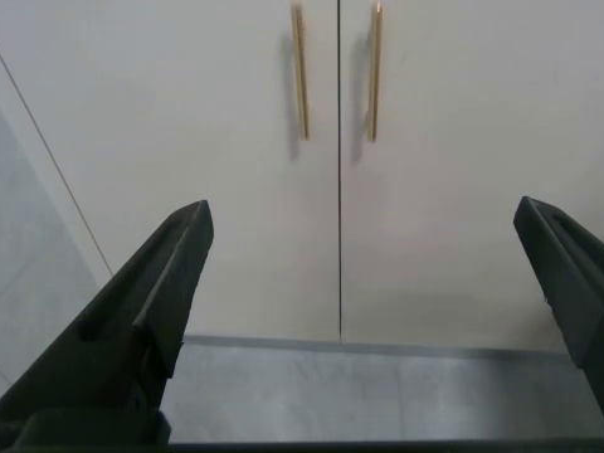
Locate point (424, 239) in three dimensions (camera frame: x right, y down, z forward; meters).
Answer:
(0.190, 0.021, 0.627)

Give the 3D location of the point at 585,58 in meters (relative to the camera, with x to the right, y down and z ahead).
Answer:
(0.314, -0.186, 0.431)

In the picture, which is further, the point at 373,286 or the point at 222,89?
the point at 373,286

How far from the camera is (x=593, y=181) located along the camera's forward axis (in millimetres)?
526

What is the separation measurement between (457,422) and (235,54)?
0.783m

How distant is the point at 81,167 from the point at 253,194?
241 mm

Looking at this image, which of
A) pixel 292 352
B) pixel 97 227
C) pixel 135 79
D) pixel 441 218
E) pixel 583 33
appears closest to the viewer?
pixel 583 33

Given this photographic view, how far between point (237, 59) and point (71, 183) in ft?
1.049

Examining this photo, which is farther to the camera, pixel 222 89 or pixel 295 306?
pixel 295 306

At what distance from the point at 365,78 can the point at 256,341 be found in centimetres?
65.6

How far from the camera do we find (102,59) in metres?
0.498

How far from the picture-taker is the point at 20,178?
59.0 cm

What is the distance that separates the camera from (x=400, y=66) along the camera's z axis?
464mm

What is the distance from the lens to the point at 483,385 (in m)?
0.851

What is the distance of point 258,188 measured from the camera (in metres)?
0.594

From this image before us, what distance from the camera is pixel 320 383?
88.7 centimetres

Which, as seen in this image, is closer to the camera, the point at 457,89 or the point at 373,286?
the point at 457,89

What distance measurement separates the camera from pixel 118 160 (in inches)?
23.07

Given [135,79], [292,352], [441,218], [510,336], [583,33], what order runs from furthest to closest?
[292,352]
[510,336]
[441,218]
[135,79]
[583,33]

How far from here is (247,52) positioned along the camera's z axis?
474 millimetres

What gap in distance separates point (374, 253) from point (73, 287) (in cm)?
49.5

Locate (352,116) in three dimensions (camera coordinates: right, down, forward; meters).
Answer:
(0.064, -0.137, 0.512)

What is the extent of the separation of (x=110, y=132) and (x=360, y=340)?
0.569 metres
